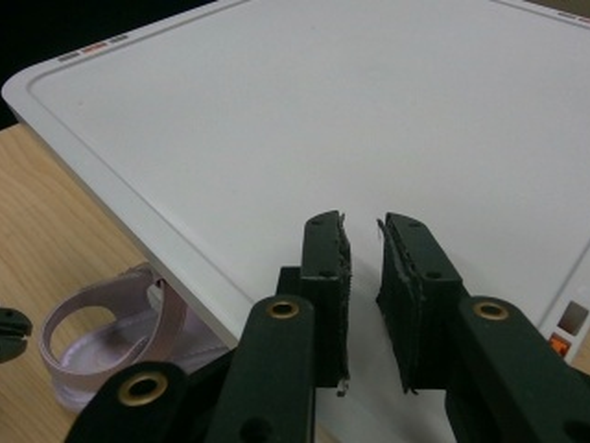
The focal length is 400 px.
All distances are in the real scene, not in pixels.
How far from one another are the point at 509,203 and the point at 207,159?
0.348 ft

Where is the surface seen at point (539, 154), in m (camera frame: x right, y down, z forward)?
(0.090, -0.025, 0.140)

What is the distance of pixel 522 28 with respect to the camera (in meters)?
0.213

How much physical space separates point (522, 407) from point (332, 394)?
0.038m

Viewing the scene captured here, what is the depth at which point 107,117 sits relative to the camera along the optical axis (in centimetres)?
17.2

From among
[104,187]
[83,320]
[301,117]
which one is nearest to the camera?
[104,187]

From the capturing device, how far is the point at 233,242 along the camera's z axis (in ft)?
0.404

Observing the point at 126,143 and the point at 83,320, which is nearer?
the point at 126,143

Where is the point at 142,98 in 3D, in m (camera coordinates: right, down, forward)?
(-0.066, -0.054, 0.180)

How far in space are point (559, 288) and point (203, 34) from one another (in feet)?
0.677

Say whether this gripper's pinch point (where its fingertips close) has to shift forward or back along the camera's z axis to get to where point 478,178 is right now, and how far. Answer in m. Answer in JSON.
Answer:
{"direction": "forward", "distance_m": 0.023}

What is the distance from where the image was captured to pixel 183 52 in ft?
0.680

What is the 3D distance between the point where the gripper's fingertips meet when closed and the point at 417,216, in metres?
0.025

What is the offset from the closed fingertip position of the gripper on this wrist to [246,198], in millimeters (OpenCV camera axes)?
(-34, -14, 24)

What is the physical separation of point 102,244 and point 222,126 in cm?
23.4

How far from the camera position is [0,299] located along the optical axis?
0.318m

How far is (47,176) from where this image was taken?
412 mm

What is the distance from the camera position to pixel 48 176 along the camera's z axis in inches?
16.23

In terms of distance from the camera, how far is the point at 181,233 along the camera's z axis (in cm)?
12.7

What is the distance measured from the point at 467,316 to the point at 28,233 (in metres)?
0.394

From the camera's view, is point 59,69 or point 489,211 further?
point 59,69

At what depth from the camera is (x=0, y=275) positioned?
1.094 feet

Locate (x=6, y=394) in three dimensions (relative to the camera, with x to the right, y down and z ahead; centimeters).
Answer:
(-18.3, 11.0, 27.0)

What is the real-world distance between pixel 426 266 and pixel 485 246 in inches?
2.08

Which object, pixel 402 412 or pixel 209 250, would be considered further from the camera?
pixel 209 250

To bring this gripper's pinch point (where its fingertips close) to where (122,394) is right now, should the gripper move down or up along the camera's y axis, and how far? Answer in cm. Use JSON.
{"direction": "down", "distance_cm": 1.7}

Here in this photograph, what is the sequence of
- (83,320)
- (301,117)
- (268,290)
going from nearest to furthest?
(268,290), (301,117), (83,320)
